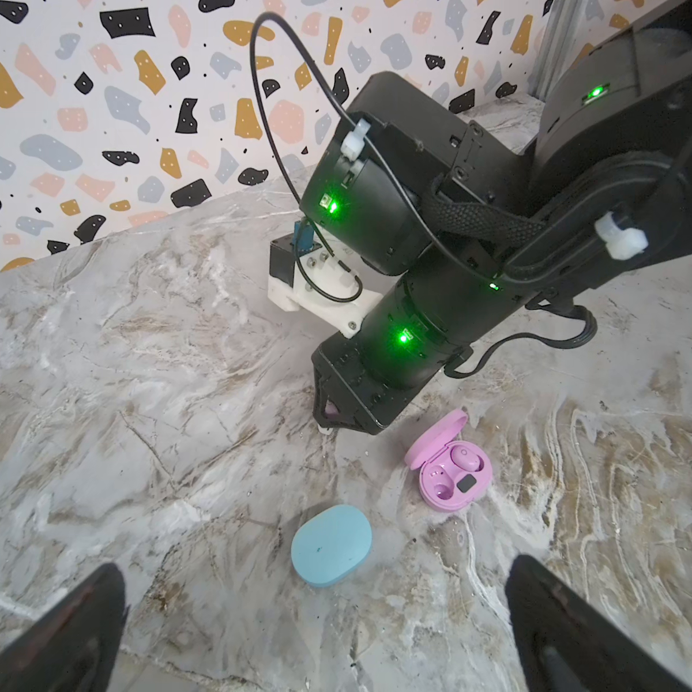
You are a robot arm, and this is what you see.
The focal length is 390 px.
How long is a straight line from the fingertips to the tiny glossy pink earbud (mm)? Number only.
237
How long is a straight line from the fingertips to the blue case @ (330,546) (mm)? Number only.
187
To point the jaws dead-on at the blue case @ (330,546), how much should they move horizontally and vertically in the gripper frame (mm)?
right: 14, then down: 137
